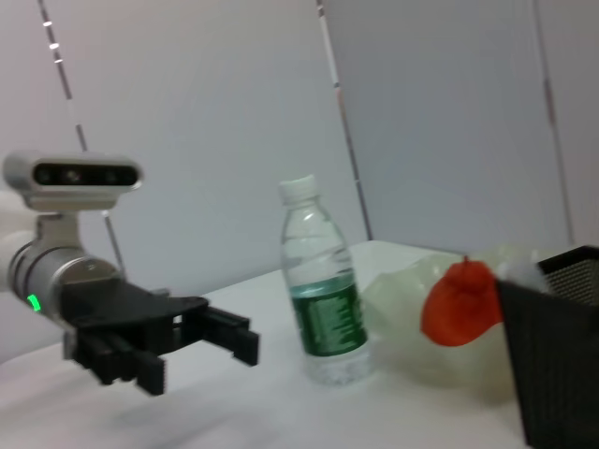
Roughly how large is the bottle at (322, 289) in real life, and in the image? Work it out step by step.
Actual span ≈ 17.6 cm
Opposite edges: (296, 180), (345, 382)
Span in pixels = √((345 - 296)² + (382 - 180)²) = 208 px
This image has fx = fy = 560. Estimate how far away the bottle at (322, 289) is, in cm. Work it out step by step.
Distance from the camera = focal length · actual span / span in pixels = 560 · 17.6 / 208 = 47.4 cm
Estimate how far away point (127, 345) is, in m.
0.345
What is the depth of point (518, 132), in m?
0.637
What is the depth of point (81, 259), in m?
0.435
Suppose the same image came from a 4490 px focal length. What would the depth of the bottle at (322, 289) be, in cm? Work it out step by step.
Distance from the camera = focal length · actual span / span in pixels = 4490 · 17.6 / 208 = 379.9 cm
